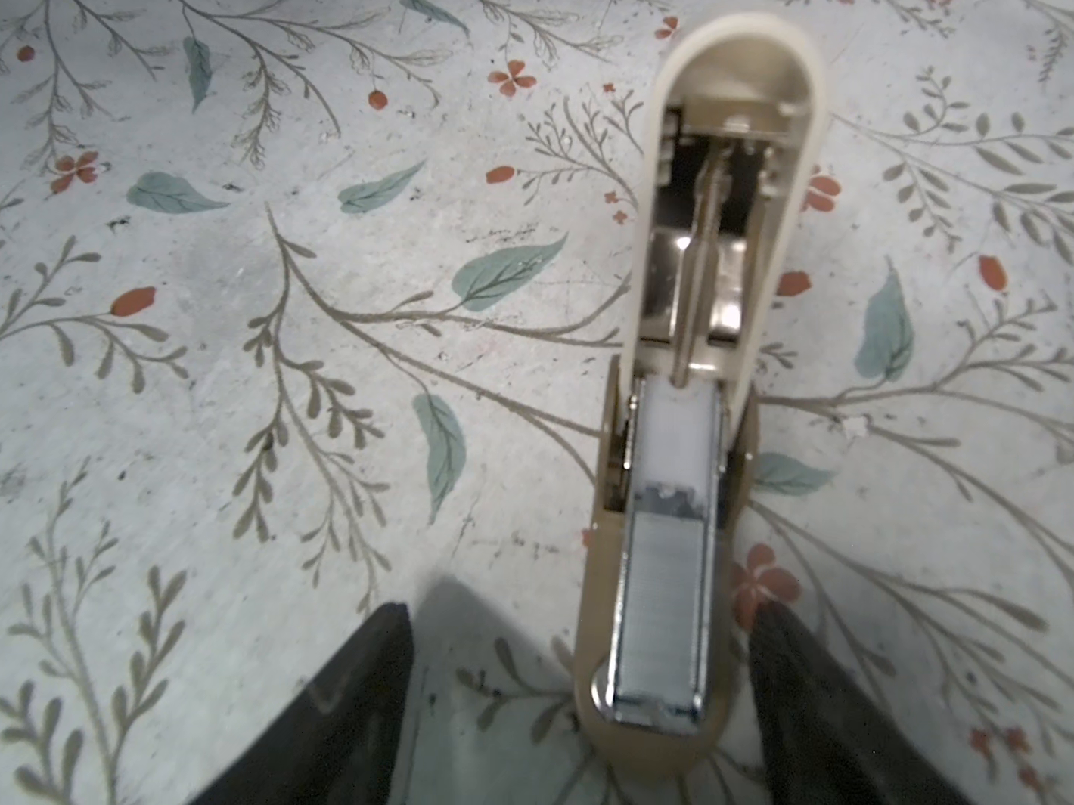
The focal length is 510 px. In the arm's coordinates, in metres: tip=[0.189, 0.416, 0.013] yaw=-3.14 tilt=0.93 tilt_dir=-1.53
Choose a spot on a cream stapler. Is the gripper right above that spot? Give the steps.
Cream stapler: at (736, 109)
Where the gripper would land: (574, 631)
Error right in the image ≈ 0.025 m
Error up in the image ≈ 0.059 m
Image right, in the arm's axes = (cos(yaw), sin(yaw)) = (cos(-3.14), sin(-3.14)) = (-1.000, -0.002)
Image up, in the arm's axes = (-sin(yaw), cos(yaw)) = (0.002, -1.000)
Move = error right · image right + error up · image up = 0.025 · (-1.000, -0.002) + 0.059 · (0.002, -1.000) = (-0.025, -0.059) m
New position = tip + move = (0.189, 0.416) + (-0.025, -0.059) = (0.164, 0.357) m
Distance to move = √((-0.025)² + (-0.059)²) = 0.064 m
Lined up (within 0.02 m)? 0.064 ≥ 0.02, so no
